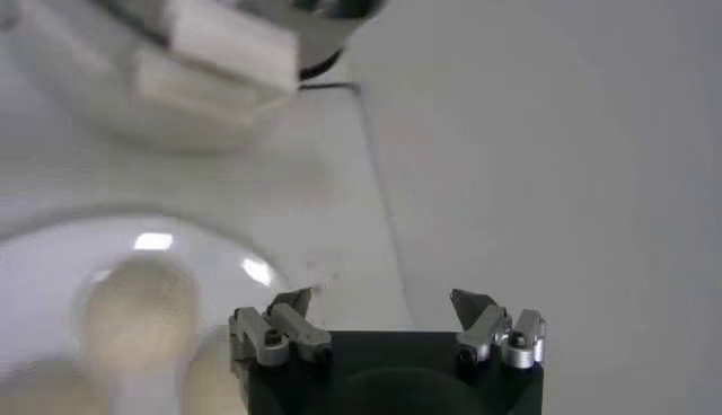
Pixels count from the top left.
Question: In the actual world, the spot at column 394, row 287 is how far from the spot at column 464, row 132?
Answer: 0.232 m.

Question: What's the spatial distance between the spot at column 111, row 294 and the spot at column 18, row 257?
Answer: 0.064 m.

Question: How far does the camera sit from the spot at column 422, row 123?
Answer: 0.578 m.

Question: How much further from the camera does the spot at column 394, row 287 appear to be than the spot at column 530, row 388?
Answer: 0.341 m.

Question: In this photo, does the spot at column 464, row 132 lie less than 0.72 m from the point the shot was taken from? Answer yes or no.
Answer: Yes.

